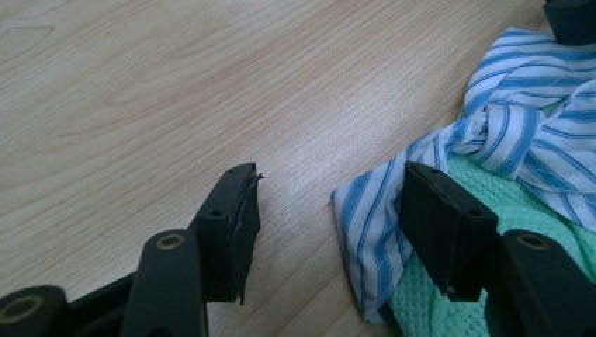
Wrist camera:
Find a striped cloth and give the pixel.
(519, 111)
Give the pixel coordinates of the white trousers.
white trousers not visible
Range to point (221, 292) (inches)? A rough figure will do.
3
